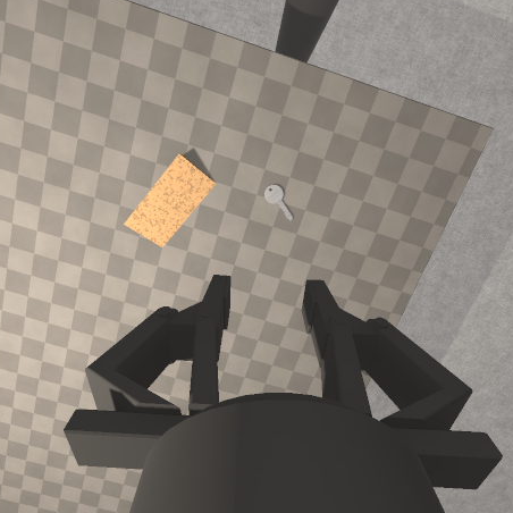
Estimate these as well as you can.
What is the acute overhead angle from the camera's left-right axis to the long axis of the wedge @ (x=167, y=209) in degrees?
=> 48 deg
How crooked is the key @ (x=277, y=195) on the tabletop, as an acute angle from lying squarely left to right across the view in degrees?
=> 46 deg
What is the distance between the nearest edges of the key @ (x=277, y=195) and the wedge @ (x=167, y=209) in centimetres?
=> 6.6 cm
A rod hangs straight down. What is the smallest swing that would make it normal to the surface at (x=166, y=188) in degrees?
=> 21 deg
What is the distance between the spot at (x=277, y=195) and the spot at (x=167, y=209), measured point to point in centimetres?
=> 15.0 cm
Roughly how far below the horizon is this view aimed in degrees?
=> 73 deg
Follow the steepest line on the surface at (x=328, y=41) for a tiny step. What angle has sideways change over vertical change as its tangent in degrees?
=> 90 deg
